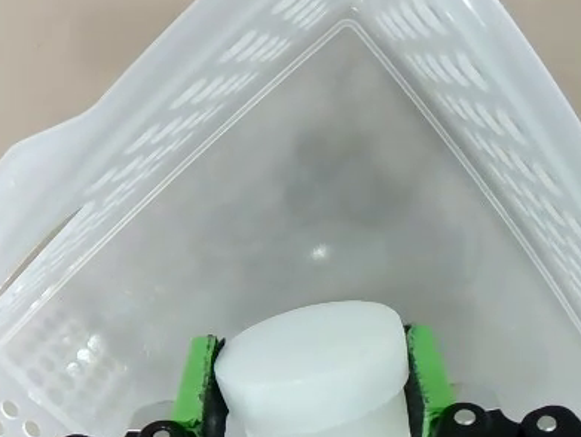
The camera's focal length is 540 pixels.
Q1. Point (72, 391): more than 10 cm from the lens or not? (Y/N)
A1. Y.

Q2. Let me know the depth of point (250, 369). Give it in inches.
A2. 5.1 in.

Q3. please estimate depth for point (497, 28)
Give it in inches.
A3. Around 2.7 in.

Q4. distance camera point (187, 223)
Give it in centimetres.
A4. Estimated at 16.2 cm.

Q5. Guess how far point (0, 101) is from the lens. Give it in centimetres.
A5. 15.4 cm or so.

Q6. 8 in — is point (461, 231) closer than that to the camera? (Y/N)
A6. Y.

